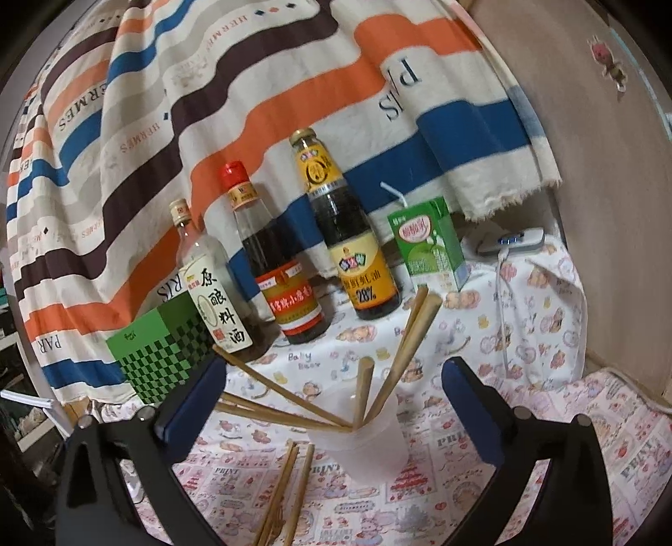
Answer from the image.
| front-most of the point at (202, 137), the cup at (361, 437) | the cup at (361, 437) |
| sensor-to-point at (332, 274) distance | 33.9cm |
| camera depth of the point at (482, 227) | 35.0cm |
